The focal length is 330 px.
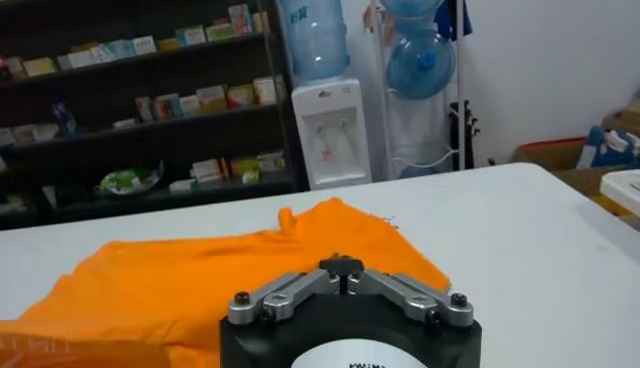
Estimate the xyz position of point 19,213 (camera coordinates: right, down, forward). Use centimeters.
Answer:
(-175.7, 14.9, 189.7)

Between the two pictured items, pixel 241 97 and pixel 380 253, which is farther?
pixel 241 97

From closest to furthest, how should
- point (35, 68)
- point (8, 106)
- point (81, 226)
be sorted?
point (81, 226) → point (35, 68) → point (8, 106)

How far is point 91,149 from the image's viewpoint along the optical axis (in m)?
1.928

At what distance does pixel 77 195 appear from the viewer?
188.1 centimetres

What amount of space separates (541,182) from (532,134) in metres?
1.498

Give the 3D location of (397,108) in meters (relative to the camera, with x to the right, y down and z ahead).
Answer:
(0.393, -0.422, 1.765)

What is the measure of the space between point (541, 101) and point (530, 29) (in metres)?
0.364

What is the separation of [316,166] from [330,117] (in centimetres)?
23.8

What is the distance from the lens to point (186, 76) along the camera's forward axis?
1748 millimetres

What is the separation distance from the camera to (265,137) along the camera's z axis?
182.6cm

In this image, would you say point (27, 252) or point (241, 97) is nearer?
point (27, 252)

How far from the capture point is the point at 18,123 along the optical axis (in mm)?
1897

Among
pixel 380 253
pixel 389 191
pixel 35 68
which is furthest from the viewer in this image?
pixel 35 68

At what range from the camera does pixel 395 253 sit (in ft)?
1.369

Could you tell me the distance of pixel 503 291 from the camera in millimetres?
339

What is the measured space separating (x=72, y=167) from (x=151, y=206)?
1.947 feet

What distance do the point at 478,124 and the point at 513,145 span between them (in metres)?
0.238

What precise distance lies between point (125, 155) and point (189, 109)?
21.83 inches

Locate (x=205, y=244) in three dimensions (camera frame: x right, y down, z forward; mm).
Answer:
(-183, 88, 510)

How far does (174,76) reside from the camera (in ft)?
5.748

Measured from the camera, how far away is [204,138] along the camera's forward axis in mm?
1856

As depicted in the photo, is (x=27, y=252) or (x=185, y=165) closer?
(x=27, y=252)
